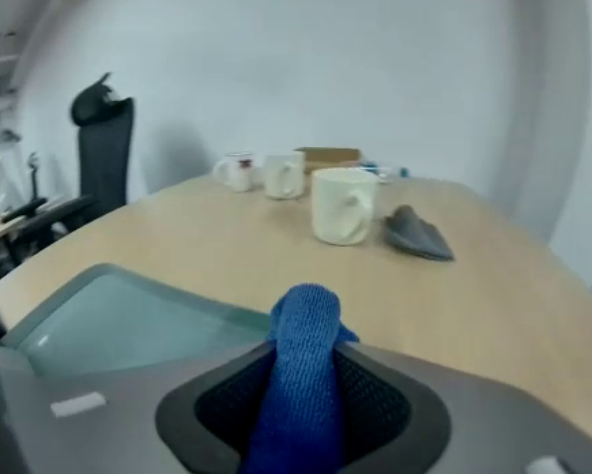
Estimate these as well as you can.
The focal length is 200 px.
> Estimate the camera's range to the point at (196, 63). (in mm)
718 mm.
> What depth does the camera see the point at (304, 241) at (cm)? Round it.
28 cm.
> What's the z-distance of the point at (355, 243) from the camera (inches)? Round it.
10 in.
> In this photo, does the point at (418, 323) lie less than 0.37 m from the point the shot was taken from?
Yes.
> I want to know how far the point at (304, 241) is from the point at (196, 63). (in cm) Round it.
101 cm.
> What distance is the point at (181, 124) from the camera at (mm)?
876 mm.
